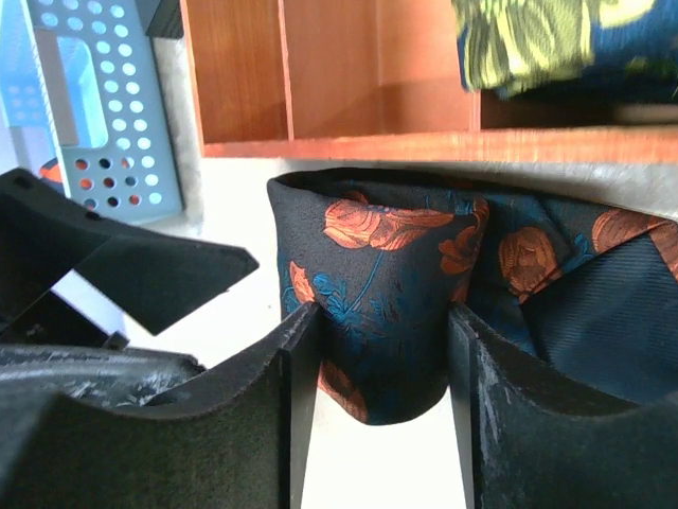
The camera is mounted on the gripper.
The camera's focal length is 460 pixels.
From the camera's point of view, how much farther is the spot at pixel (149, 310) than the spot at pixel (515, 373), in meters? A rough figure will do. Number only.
0.16
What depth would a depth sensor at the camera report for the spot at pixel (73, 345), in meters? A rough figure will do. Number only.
0.23
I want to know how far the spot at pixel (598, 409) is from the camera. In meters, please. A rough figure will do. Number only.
0.06
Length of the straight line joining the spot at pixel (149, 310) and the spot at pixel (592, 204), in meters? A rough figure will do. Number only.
0.21
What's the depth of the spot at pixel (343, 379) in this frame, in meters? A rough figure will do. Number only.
0.14
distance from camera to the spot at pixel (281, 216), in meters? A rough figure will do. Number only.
0.15
